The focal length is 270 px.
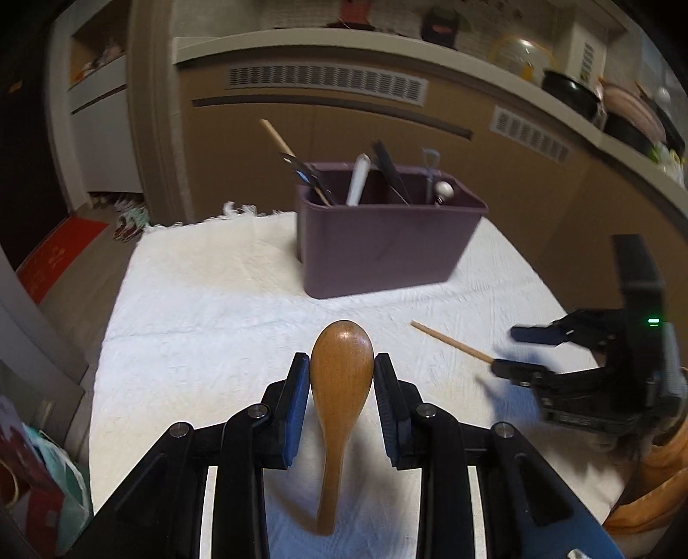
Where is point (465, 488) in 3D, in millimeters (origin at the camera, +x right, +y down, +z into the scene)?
(29, 46, 45)

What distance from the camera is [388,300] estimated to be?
0.274m

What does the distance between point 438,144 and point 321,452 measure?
75.0 cm

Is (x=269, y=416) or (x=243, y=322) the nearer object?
(x=269, y=416)

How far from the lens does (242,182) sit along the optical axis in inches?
32.74

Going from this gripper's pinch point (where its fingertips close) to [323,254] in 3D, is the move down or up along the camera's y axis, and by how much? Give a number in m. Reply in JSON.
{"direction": "up", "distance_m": 0.067}

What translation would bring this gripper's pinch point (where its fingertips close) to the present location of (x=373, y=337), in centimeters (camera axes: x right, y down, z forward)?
(2.8, 0.6, 11.0)

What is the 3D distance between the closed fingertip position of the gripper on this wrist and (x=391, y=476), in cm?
10.9

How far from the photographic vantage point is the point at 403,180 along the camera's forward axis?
10.53 inches

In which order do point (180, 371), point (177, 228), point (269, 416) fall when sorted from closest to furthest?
point (269, 416) < point (180, 371) < point (177, 228)

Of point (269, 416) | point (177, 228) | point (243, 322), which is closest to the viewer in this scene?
point (269, 416)

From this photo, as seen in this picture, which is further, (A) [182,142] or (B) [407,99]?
(A) [182,142]

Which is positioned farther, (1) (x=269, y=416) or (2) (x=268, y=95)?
(2) (x=268, y=95)

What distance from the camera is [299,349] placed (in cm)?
22.2

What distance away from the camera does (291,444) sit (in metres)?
0.072

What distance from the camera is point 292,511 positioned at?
0.132 meters

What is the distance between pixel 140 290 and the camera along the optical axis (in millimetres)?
234

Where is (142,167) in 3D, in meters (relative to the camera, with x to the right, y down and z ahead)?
(-0.734, -0.457, 0.683)

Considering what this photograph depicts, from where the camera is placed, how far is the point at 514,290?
1.037 ft

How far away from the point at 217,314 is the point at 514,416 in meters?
0.301

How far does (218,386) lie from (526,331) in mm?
277

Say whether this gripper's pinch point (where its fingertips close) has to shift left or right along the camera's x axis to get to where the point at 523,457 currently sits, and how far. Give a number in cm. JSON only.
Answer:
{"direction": "right", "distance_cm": 5.2}

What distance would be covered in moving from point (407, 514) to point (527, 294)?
32.4 centimetres

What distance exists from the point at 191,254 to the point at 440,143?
67.2cm

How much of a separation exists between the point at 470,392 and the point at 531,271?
273 millimetres

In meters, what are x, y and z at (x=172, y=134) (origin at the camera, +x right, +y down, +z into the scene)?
(-0.594, -0.553, 0.659)

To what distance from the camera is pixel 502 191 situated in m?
0.661
